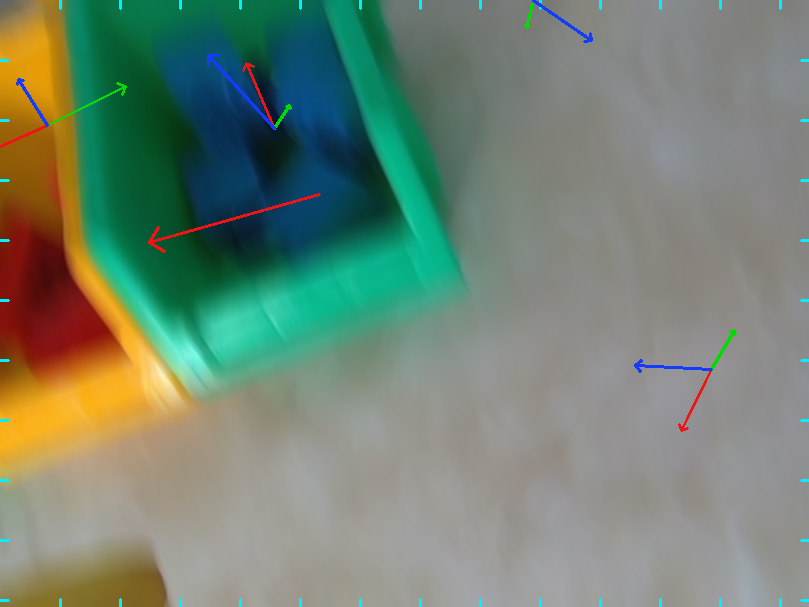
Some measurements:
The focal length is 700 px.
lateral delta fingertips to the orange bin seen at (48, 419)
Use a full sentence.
With respect to the gripper tips, the lateral displacement of the orange bin seen at (48, 419) is 19cm left.
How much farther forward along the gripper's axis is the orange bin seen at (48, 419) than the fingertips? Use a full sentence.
Counting only the direction the gripper points, the orange bin seen at (48, 419) is ahead of the jaw tips by 17cm.
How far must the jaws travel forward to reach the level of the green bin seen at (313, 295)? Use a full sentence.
Along the gripper's pointing direction, the green bin seen at (313, 295) lies ahead of the fingertips by 18cm.
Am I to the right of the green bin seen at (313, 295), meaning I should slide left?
yes
